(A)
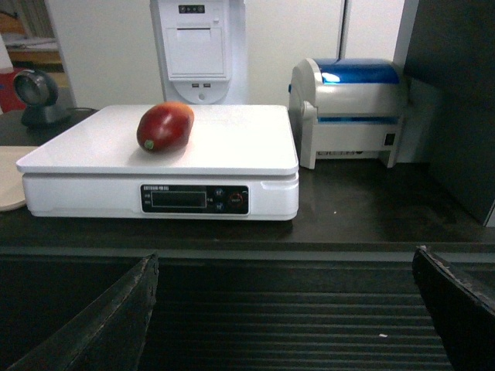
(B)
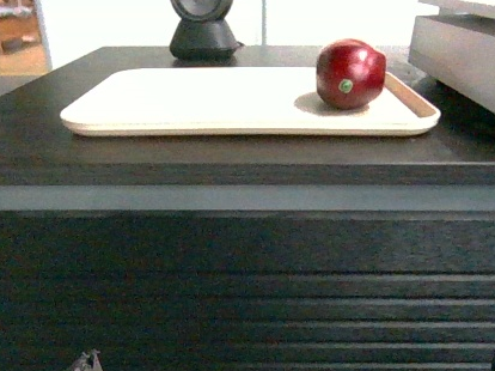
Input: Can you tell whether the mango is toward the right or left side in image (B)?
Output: right
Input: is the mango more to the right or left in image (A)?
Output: left
